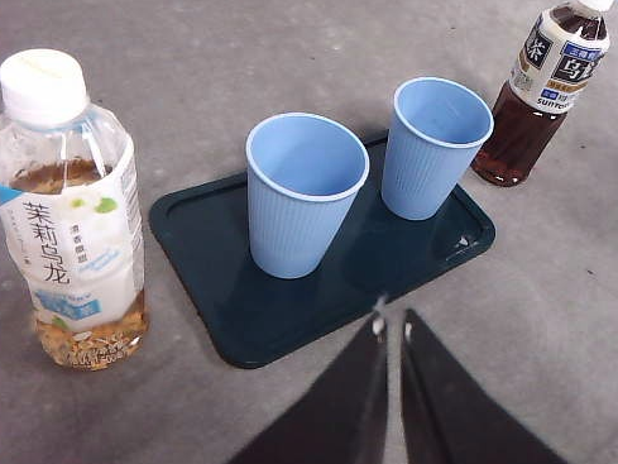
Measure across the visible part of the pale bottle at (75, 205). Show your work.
Actual size ≈ 6.1 cm
Endpoints: (4, 227), (137, 187)
Apparent size = sqrt((137 - 4)^2 + (227 - 187)^2) = 139 px
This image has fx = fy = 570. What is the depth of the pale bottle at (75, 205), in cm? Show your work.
Distance from the camera = focal length * actual size / apparent size = 570 * 6.1 / 139 = 25.0 cm
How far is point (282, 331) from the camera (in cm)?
41.2
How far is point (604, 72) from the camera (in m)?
0.810
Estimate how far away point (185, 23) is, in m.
0.626
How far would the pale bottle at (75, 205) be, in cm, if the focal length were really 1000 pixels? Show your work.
Distance from the camera = focal length * actual size / apparent size = 1000 * 6.1 / 139 = 43.9 cm
